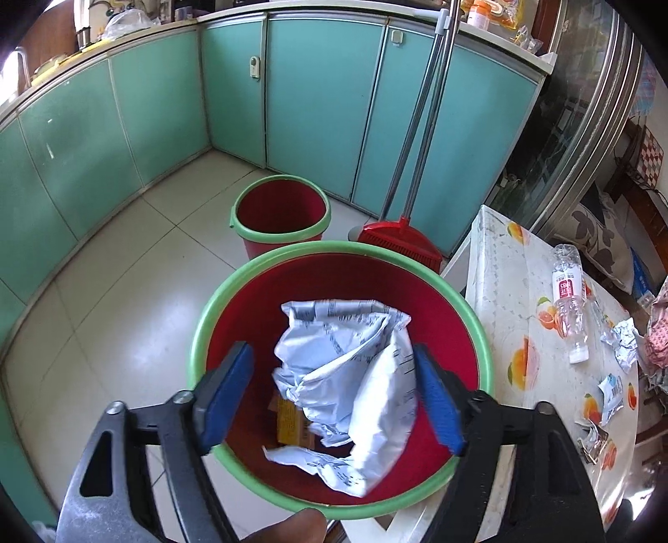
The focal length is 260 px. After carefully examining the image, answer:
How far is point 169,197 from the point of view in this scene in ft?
3.15

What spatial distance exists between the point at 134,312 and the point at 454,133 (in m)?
1.11

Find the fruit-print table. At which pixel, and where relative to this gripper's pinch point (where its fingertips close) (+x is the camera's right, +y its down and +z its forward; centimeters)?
[501,272], offset (23.5, -3.8, 16.4)

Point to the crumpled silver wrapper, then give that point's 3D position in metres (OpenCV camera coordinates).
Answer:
[346, 376], at (0.007, 0.044, 0.106)

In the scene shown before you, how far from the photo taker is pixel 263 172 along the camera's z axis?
110.0 centimetres

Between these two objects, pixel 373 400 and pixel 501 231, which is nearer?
pixel 373 400

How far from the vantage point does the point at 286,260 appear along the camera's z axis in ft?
0.77

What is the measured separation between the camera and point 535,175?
456mm

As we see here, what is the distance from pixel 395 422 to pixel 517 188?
77.1 cm

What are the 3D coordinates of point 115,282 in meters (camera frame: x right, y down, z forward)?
(-0.780, 0.029, 0.693)

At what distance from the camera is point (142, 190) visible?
0.95m

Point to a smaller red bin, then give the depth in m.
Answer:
(237, 208), 0.608 m

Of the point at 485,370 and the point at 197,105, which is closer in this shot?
the point at 485,370

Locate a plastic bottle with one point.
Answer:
(570,301)

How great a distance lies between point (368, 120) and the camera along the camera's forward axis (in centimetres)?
68.4

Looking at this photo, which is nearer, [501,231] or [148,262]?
[501,231]

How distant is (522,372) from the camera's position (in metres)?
0.22

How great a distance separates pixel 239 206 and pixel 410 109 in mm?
546

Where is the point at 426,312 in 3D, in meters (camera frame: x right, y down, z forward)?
(0.102, 0.040, 0.255)

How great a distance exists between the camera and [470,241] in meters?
0.41

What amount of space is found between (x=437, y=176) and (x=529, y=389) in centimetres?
66.3

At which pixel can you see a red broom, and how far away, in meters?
[397, 238], 0.711 meters
